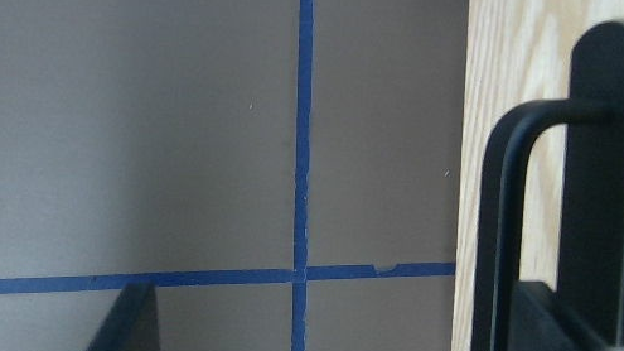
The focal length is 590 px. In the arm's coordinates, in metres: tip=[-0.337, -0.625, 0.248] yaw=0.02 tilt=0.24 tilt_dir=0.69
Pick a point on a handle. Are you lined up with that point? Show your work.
Handle: at (601, 172)
Where the gripper would land: (248, 192)
Gap right in the image: about 0.105 m
Gap up in the image: about 0.029 m
Image right, in the arm's axes = (cos(yaw), sin(yaw)) = (cos(0.02), sin(0.02)) = (1.000, 0.020)
Image up, in the arm's axes = (-sin(yaw), cos(yaw)) = (-0.020, 1.000)
Move = gap right * image right + gap up * image up = 0.105 * (1.000, 0.020) + 0.029 * (-0.020, 1.000) = (0.104, 0.031) m
Target = tip + move = (-0.337, -0.625) + (0.104, 0.031) = (-0.233, -0.594) m
Distance to move = sqrt(0.104^2 + 0.031^2) = 0.109 m
Lined up (within 0.02 m)? 0.109 >= 0.02, so no
